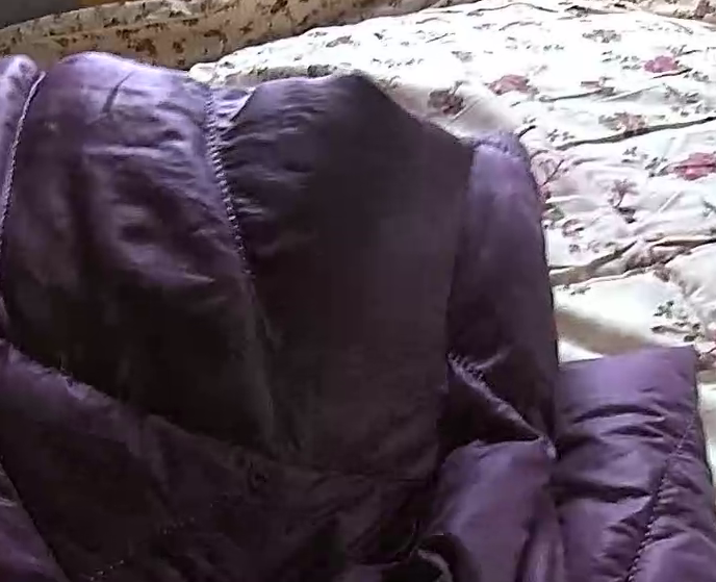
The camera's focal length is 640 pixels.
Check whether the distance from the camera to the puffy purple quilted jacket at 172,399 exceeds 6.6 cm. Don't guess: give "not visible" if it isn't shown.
Yes
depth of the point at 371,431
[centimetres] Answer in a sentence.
The depth is 11.3 cm.
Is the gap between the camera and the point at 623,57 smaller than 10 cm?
No
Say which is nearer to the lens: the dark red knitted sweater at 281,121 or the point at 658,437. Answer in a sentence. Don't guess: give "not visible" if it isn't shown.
not visible
